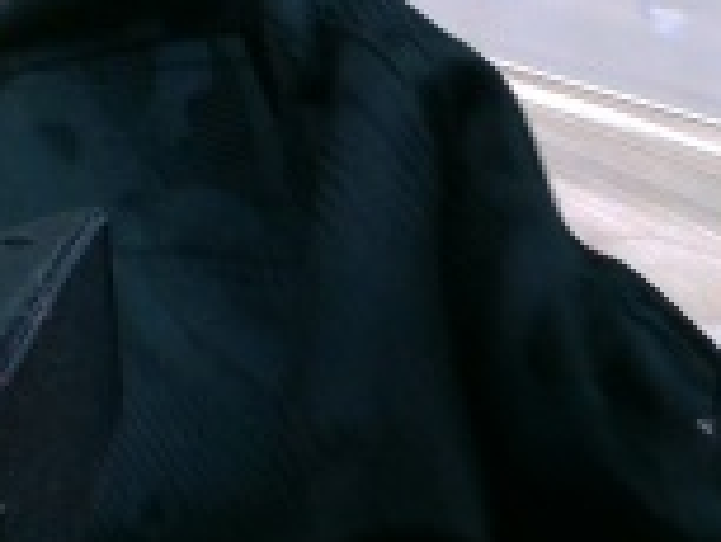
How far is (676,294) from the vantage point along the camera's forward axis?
0.715ft

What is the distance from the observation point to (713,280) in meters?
0.219

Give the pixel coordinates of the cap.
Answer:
(285, 153)

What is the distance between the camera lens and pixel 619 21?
233 millimetres

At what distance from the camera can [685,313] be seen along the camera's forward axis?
0.704 ft

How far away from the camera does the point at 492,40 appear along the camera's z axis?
0.257m

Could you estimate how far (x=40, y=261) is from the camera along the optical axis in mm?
89

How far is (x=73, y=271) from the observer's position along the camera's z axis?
90mm

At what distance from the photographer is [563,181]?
0.791 ft

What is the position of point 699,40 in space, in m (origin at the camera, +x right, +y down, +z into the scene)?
(0.074, -0.051, 0.225)
